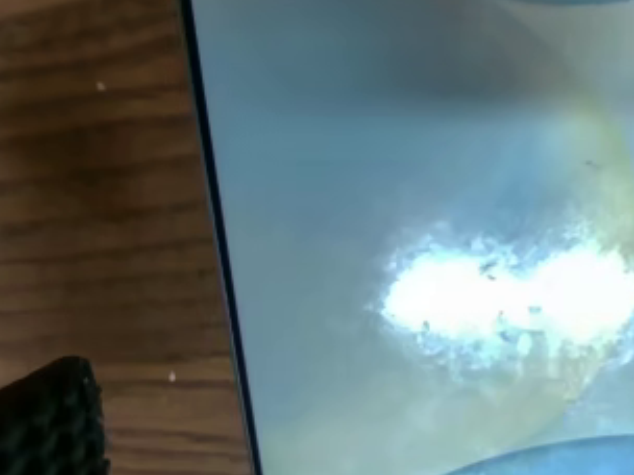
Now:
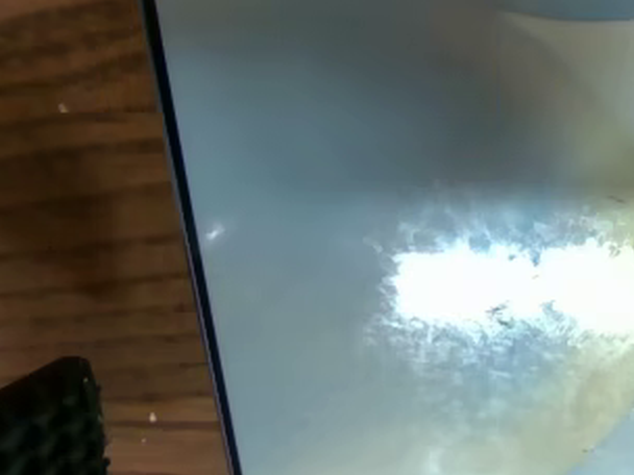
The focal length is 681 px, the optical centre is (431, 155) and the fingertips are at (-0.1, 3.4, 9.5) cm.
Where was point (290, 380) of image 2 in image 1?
[302, 337]
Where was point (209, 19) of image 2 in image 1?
[240, 6]
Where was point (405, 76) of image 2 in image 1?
[406, 55]
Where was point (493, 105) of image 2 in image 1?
[482, 80]
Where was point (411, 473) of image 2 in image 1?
[409, 427]
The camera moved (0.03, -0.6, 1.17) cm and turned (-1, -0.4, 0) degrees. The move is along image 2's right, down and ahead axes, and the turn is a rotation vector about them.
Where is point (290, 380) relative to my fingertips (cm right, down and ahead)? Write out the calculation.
Match in image 1: (302, 337)
Lens distortion: small
Without the rotation = (302, 337) rotated by (1, 0.4, 0) degrees = (307, 324)
Shift in y = 324 - 380 = -56 px
Pixels from centre = 324 - 155 = 169 px
Depth = (focal length * move down - pixels from centre * move ahead) / shift = (681 * (-0.6) - 169 * 1.17) / (-56) = (-408.6 - 197.73) / (-56) = -606.33 / (-56) = 10.8 cm
Right of the camera = (x - centre x) * depth / focal length = (290 - 431) * 10.8 / 681 = -2.2 cm
Down from the camera = (y - centre y) * depth / focal length = (380 - 155) * 10.8 / 681 = 3.6 cm
From the fingertips = (right, down, depth) - fingertips = (-2.2, 3.6, 10.8) - (-0.1, 3.4, 9.5) = (-2.1, 0.2, 1.3) cm
Between the fingers? maybe
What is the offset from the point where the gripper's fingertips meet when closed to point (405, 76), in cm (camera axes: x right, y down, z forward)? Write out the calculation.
Match in image 1: (406, 55)
Lens distortion: small
Without the rotation = (406, 55) rotated by (1, 0.4, 0) degrees = (411, 43)
Shift in y = 43 - 76 = -33 px
Pixels from centre = 43 - 155 = -112 px
Depth = (focal length * move down - pixels from centre * move ahead) / shift = (681 * (-0.6) - (-112) * 1.17) / (-33) = (-408.6 - (-131.04)) / (-33) = -277.56 / (-33) = 8.4 cm
Right of the camera = (x - centre x) * depth / focal length = (405 - 431) * 8.4 / 681 = -0.3 cm
Down from the camera = (y - centre y) * depth / focal length = (76 - 155) * 8.4 / 681 = -1.0 cm
From the fingertips = (right, down, depth) - fingertips = (-0.3, -1.0, 8.4) - (-0.1, 3.4, 9.5) = (-0.2, -4.4, -1.1) cm
Between the fingers? no
